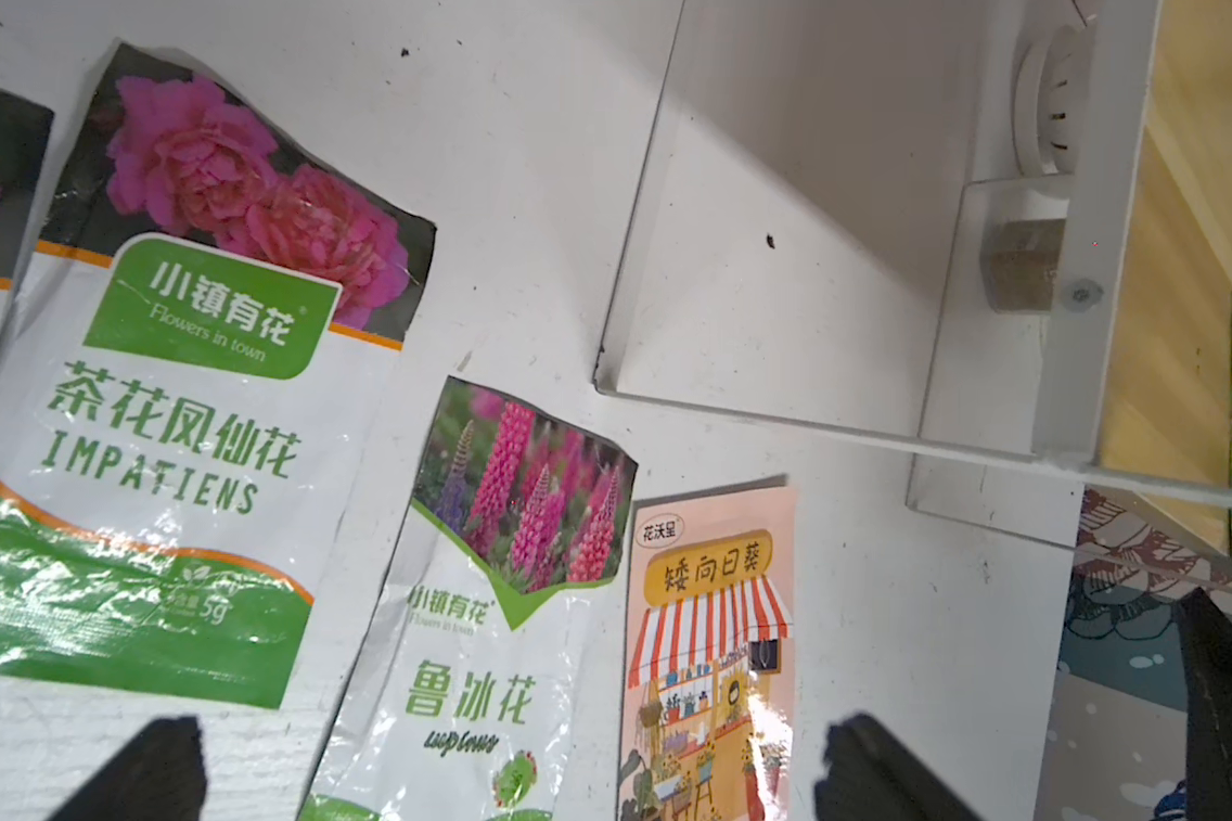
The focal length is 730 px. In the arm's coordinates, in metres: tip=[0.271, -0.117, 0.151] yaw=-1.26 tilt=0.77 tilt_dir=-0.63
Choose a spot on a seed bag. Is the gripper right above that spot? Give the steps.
Seed bag: at (225, 276)
Spot straight below the gripper: (206, 508)
Offset right in the image ≈ 0.004 m
Offset up in the image ≈ 0.060 m
Image right, in the arm's axes = (cos(yaw), sin(yaw)) = (cos(-1.26), sin(-1.26)) = (0.306, -0.952)
Image up, in the arm's axes = (-sin(yaw), cos(yaw)) = (0.952, 0.306)
Move = offset right * image right + offset up * image up = 0.004 * (0.306, -0.952) + 0.060 * (0.952, 0.306) = (0.058, 0.015) m
Goal = tip + move = (0.271, -0.117) + (0.058, 0.015) = (0.329, -0.102) m
Distance to move = sqrt(0.058^2 + 0.015^2) = 0.060 m
Lined up (within 0.02 m)? 0.060 >= 0.02, so no
